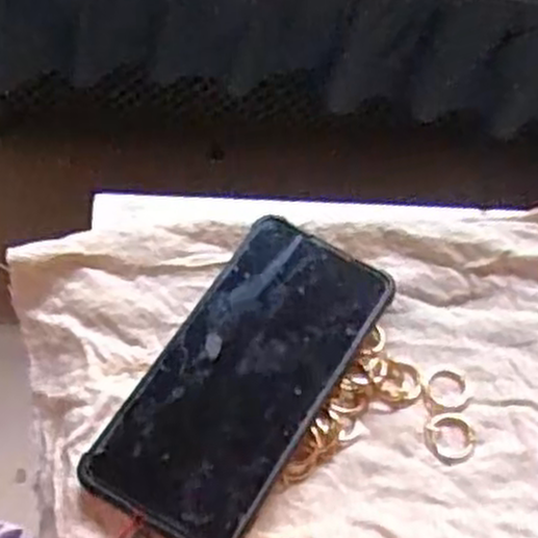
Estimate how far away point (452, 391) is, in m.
0.391
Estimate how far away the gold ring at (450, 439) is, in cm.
38.1
